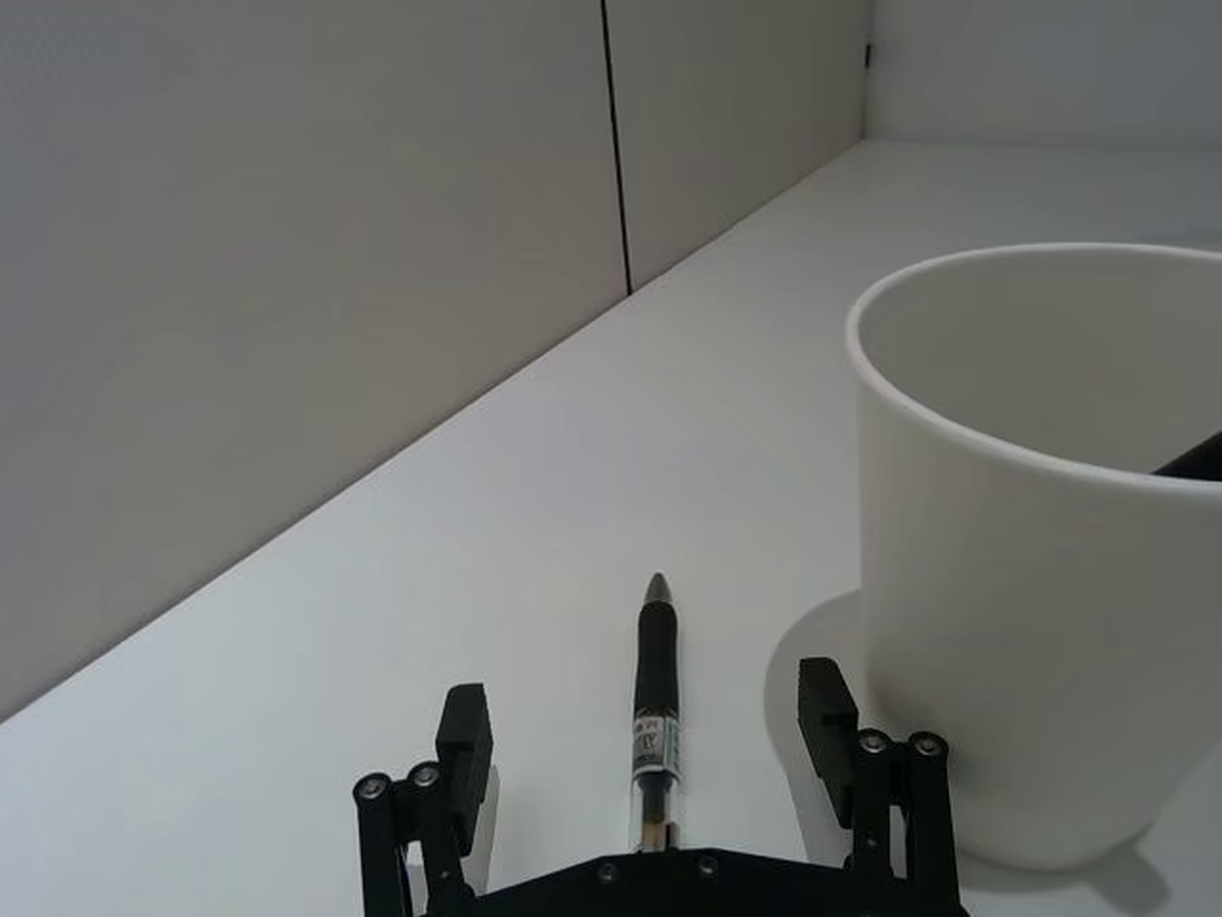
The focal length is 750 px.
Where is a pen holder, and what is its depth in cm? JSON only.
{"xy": [1033, 595], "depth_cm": 10.7}
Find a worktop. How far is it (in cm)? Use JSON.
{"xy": [573, 478], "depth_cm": 30.7}
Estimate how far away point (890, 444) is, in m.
0.12
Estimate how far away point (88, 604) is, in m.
0.24
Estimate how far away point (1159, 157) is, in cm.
58.7
